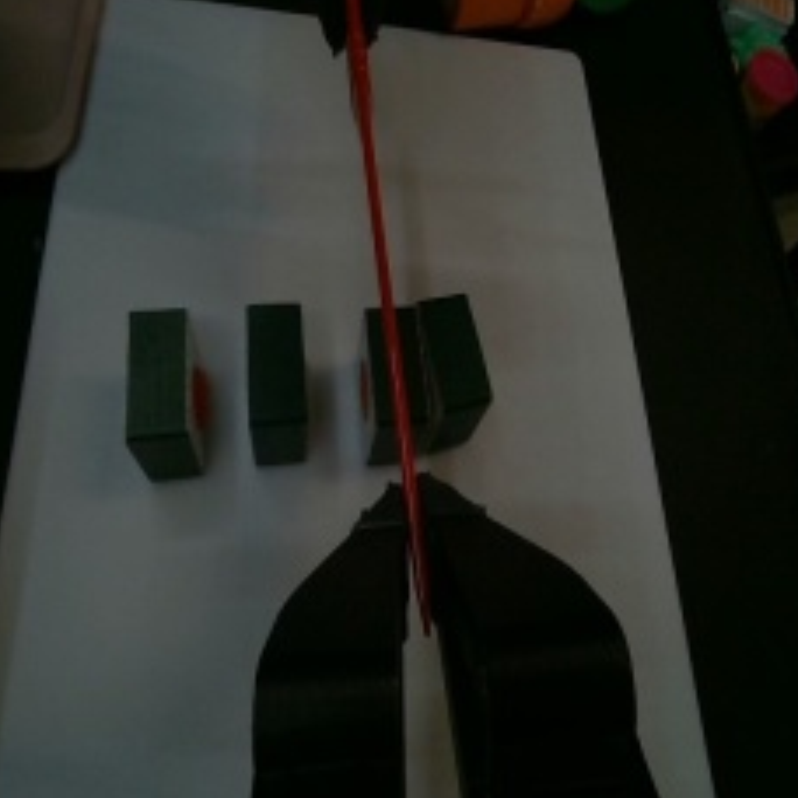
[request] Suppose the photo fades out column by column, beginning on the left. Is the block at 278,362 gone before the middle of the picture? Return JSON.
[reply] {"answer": "yes"}
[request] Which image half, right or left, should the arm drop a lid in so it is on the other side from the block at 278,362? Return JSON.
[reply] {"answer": "right"}
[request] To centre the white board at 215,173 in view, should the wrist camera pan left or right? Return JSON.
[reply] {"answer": "left"}
